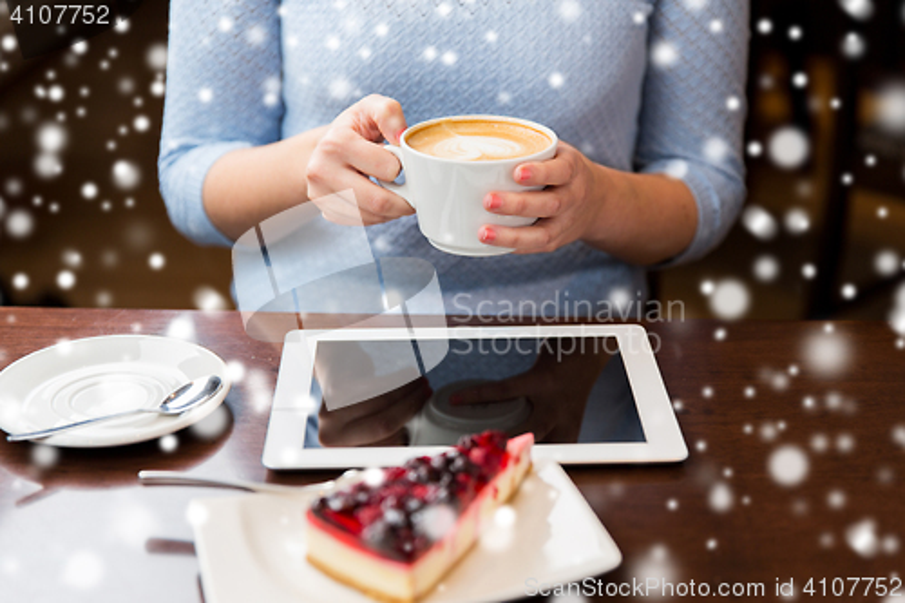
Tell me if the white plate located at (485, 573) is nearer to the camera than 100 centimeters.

Yes

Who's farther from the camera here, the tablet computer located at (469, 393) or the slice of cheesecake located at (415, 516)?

The tablet computer

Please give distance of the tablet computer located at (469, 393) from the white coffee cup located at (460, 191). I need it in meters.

About 0.140 meters

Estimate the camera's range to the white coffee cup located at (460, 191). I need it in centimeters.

About 68.6 centimeters

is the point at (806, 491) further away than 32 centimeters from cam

Yes

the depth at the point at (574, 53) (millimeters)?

About 949 millimeters

